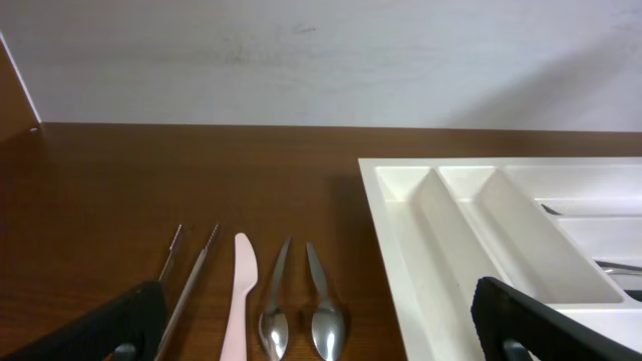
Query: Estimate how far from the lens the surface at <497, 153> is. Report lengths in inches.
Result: Around 21.1 in.
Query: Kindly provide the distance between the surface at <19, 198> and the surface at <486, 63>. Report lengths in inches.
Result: Around 28.5 in.
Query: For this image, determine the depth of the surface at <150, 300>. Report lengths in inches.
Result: Around 3.5 in.
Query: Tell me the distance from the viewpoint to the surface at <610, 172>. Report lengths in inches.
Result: Around 15.9 in.
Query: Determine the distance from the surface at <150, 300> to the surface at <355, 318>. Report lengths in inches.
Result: Around 8.6 in.
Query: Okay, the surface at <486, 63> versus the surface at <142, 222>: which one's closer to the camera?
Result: The surface at <142, 222>.
